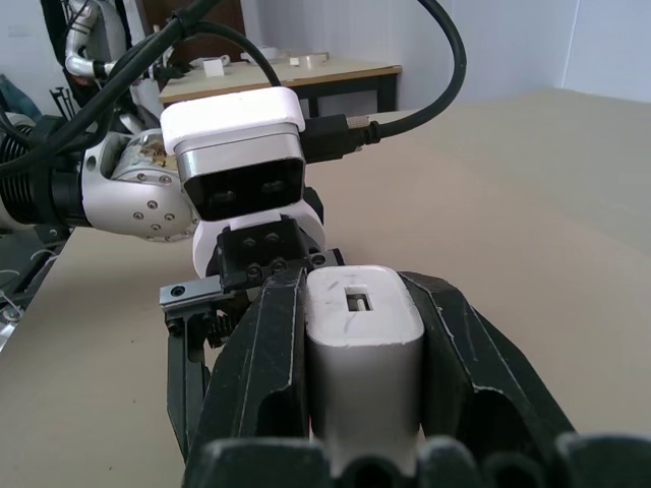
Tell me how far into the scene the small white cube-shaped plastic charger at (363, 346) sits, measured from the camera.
The depth is 2.7 inches.
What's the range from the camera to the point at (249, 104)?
Roughly 5.3 inches from the viewpoint.
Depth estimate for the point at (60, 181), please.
9.0 inches.
